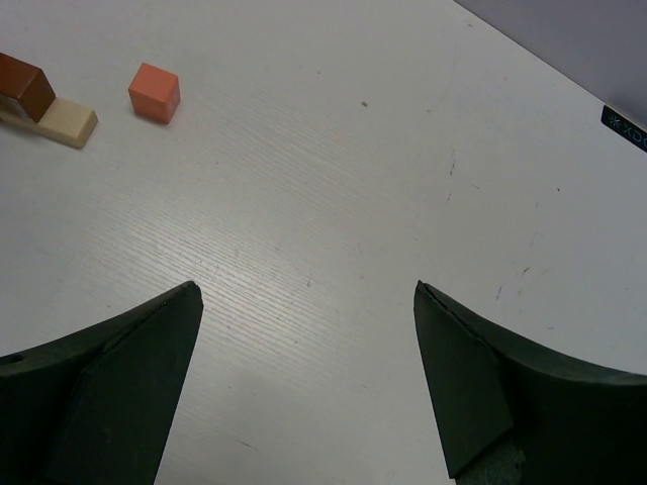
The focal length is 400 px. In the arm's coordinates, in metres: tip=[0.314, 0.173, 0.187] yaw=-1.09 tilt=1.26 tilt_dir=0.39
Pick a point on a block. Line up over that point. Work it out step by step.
Block: at (27, 95)
Where the gripper would land: (256, 345)
Offset right in the picture ≈ -0.175 m
Offset up in the picture ≈ 0.158 m
Picture right, in the arm's axes = (cos(yaw), sin(yaw)) = (cos(-1.09), sin(-1.09)) = (0.462, -0.887)
Picture up, in the arm's axes = (-sin(yaw), cos(yaw)) = (0.887, 0.462)
Move = offset right × picture right + offset up × picture up = -0.175 × (0.462, -0.887) + 0.158 × (0.887, 0.462) = (0.059, 0.228) m
New position = tip + move = (0.314, 0.173) + (0.059, 0.228) = (0.373, 0.401) m
Length of the move = √(0.059² + 0.228²) = 0.236 m
Lined up to begin with (within 0.02 m)? 0.236 ≥ 0.02, so no
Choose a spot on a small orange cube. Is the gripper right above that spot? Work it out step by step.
Small orange cube: at (154, 90)
Where the gripper would land: (256, 345)
Offset right in the picture ≈ -0.098 m
Offset up in the picture ≈ 0.190 m
Picture right, in the arm's axes = (cos(yaw), sin(yaw)) = (cos(-1.09), sin(-1.09)) = (0.462, -0.887)
Picture up, in the arm's axes = (-sin(yaw), cos(yaw)) = (0.887, 0.462)
Move = offset right × picture right + offset up × picture up = -0.098 × (0.462, -0.887) + 0.190 × (0.887, 0.462) = (0.123, 0.175) m
New position = tip + move = (0.314, 0.173) + (0.123, 0.175) = (0.437, 0.348) m
Length of the move = √(0.123² + 0.175²) = 0.214 m
Lined up (within 0.02 m)? 0.214 ≥ 0.02, so no
